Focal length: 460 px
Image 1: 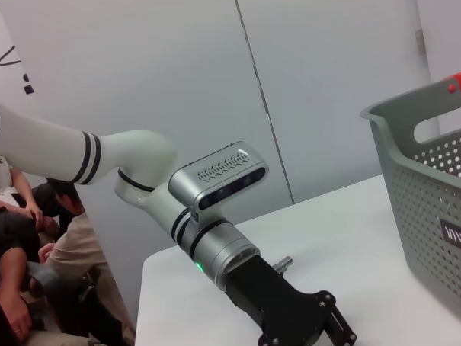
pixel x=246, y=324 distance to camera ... 0.537 m.
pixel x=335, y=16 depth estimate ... 0.821 m.
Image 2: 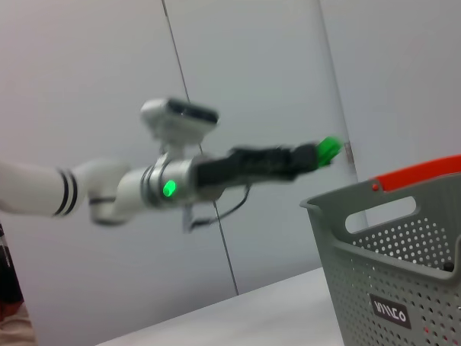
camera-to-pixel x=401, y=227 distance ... 0.634 m.
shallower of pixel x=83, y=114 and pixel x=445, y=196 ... Pixel x=445, y=196.
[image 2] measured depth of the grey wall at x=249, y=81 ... 0.920 m.
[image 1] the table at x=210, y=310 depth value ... 0.589 m.
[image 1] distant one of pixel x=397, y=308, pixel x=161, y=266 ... Pixel x=161, y=266.
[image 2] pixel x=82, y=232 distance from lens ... 0.888 m.
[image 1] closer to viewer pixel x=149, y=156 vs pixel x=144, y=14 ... Pixel x=149, y=156.
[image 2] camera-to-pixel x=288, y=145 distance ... 0.940 m.
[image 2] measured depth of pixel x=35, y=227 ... 0.874 m.
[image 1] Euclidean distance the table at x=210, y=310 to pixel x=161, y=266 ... 0.195 m.
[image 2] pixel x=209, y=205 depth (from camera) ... 0.925 m.
